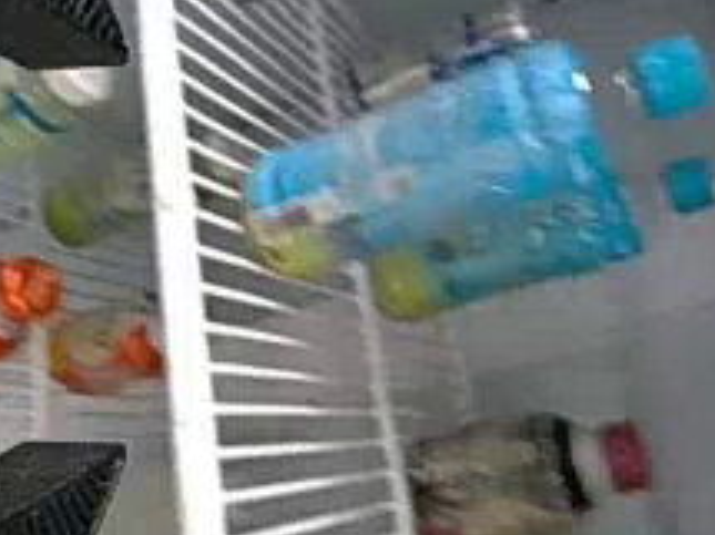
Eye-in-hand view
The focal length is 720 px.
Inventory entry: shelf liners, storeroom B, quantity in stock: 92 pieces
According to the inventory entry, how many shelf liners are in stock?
There are 92 pieces in stock.
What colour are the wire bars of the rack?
The wire bars of the rack are white.
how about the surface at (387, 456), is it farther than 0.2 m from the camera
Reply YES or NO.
YES
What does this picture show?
It shows a tilted, blurry view of white wire racks holding a large translucent blue object, a container with a reddish cap, and some orange and yellow-green items, with dark ridged gripper fingers at the left edge.
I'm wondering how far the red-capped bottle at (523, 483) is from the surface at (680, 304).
~0.219 m
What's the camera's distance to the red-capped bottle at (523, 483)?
~0.377 m
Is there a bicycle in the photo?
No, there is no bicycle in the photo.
